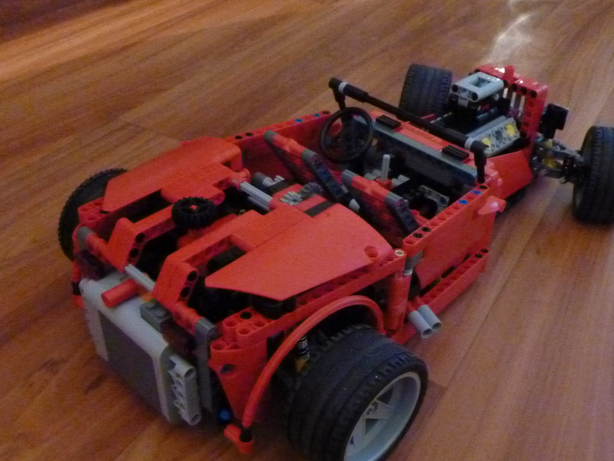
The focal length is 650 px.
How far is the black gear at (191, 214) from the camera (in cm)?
31.4
